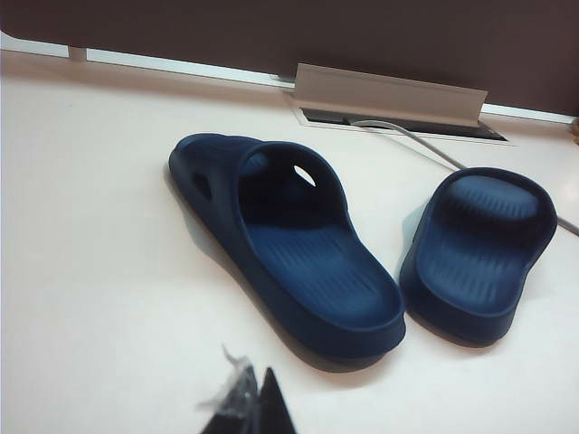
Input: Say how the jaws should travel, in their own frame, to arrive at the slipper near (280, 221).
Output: Left by 0.6 cm, down by 8.8 cm, forward by 23.0 cm
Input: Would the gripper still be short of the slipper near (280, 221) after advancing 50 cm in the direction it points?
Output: No
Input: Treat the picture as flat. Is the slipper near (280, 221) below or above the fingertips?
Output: Above
